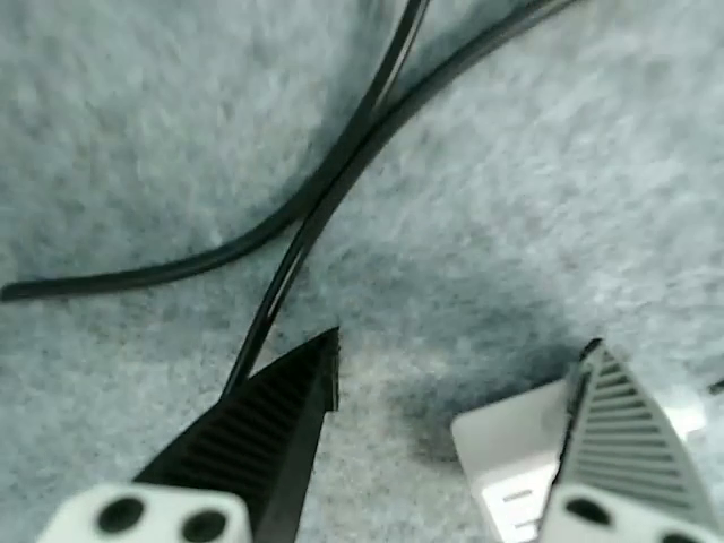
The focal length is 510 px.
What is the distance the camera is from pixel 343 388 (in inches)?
4.97

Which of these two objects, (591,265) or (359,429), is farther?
(359,429)

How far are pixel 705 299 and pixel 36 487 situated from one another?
0.178m

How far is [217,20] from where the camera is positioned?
8.7cm

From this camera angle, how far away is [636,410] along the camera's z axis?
0.306 feet

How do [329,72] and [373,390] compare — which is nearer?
[329,72]

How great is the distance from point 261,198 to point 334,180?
15 mm

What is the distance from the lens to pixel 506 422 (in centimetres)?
12.3

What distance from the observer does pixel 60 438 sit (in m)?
0.132

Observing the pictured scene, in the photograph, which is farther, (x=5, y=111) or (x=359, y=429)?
(x=359, y=429)

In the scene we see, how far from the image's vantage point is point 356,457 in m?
0.138

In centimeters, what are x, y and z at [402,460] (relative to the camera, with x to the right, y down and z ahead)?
(1.1, 5.1, 13.9)

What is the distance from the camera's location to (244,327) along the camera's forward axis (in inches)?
4.59

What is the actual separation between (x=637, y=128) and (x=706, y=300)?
0.152 ft

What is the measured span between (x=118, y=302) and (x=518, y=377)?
0.312 feet

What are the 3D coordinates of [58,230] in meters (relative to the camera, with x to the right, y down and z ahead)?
(-0.062, -0.009, 0.104)

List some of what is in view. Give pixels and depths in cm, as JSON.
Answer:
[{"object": "white block", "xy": [509, 453], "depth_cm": 11.9}]

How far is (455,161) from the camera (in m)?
0.099
